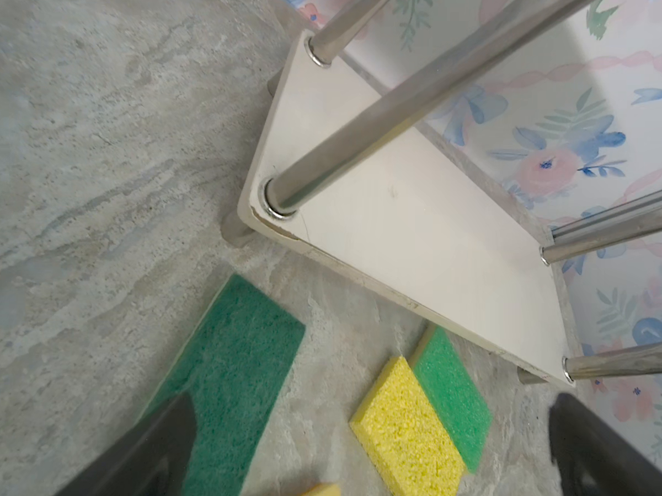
To move the green sponge at (x=458, y=403) toward the middle of the image, do I slide it left or right?
A: left B: right
A
Which way should the wrist camera pan, right or left, to bring the green sponge at (x=458, y=403) to the middle of the image?
A: right B: left
A
